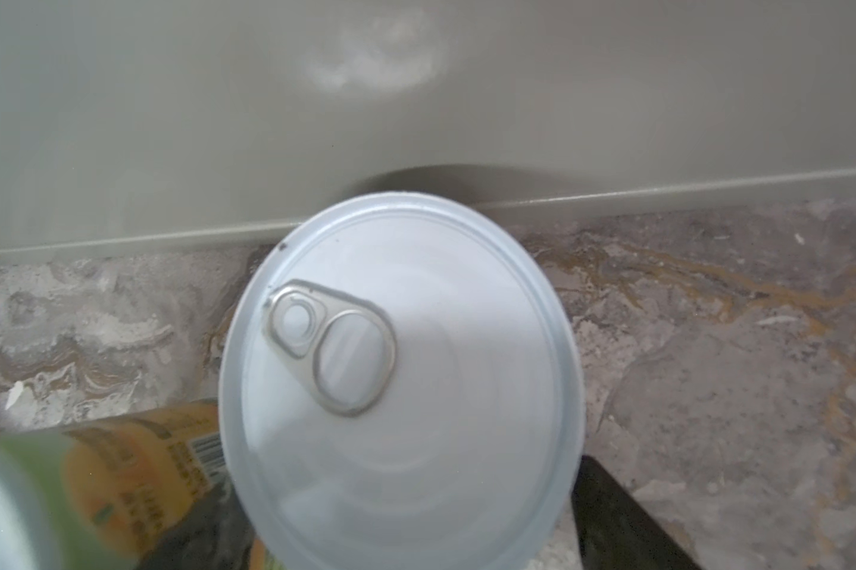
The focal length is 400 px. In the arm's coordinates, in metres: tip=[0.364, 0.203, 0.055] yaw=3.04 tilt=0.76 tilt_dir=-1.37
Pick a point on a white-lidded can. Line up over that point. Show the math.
White-lidded can: pixel (405, 406)
Going straight down, the gripper lands at: (441, 444)
Offset right in the picture ≈ 0.005 m (as if seen from straight overhead; perspective puts the point's pixel left of the landing spot)
Offset up in the picture ≈ 0.018 m
Picture right, in the arm's axes = (cos(yaw), sin(yaw)) = (cos(3.04), sin(3.04)) = (-0.995, 0.101)
Picture up, in the arm's axes = (-sin(yaw), cos(yaw)) = (-0.101, -0.995)
Move = offset right * picture right + offset up * picture up = 0.005 * (-0.995, 0.101) + 0.018 * (-0.101, -0.995) = (-0.007, -0.017) m
Goal = tip + move = (0.364, 0.203) + (-0.007, -0.017) = (0.357, 0.186) m
Distance to move = sqrt((-0.007)^2 + (-0.017)^2) = 0.018 m
Lined up before the move (within 0.02 m)? 0.018 < 0.02, so yes
